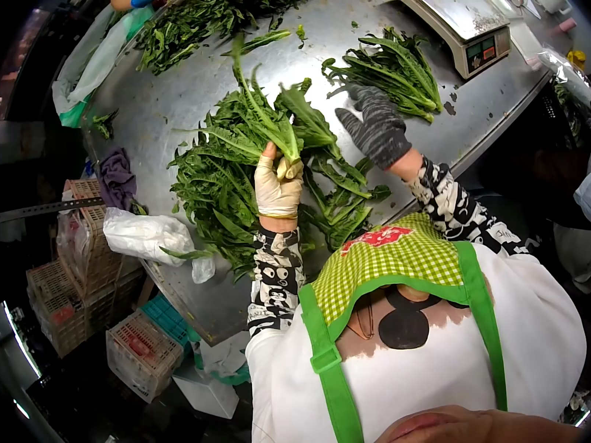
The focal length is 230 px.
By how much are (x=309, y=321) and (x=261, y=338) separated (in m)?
0.126

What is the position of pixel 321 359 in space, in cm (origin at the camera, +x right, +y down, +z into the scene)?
(2.4, 13.3, 18.9)

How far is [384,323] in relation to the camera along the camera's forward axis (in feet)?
0.649

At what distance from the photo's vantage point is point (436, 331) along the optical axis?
15.9 centimetres

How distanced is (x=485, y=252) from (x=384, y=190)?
0.931 feet

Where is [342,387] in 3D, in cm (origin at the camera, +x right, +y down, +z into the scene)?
(4.1, 14.9, 15.9)

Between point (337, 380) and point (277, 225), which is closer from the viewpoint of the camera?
point (337, 380)

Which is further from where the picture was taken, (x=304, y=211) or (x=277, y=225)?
(x=304, y=211)

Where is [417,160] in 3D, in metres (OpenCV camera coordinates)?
(0.175, -0.089, 0.286)

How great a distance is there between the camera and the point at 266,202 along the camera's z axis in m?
0.345

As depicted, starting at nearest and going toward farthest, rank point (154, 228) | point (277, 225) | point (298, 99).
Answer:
point (277, 225), point (298, 99), point (154, 228)

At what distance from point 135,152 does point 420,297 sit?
2.506 ft

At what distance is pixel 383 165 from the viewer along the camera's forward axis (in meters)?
0.301

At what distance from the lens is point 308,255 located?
507 mm

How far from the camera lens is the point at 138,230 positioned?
493 millimetres

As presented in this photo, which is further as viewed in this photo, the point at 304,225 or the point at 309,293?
the point at 304,225

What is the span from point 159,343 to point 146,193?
104.0 cm

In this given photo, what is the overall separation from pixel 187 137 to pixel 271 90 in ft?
0.798

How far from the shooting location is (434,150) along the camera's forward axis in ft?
1.397

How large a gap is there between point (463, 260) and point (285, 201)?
0.260 meters

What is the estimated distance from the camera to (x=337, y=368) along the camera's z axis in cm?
17.6

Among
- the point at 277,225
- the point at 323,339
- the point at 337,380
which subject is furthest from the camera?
the point at 277,225

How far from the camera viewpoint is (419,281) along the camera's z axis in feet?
0.621
